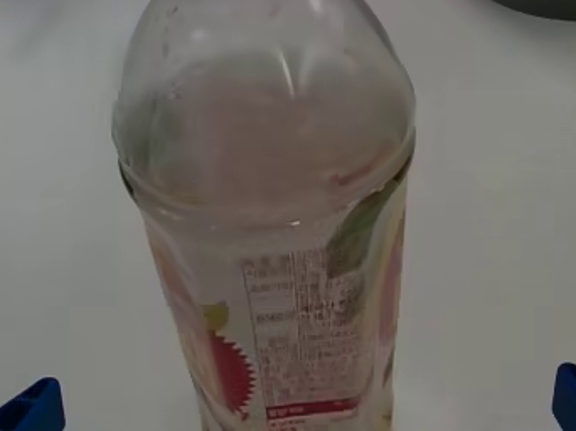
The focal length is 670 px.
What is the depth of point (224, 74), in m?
0.119
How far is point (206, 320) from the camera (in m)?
0.154
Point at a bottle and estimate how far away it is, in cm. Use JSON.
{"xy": [265, 140], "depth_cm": 12.2}
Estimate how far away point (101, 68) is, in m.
0.443
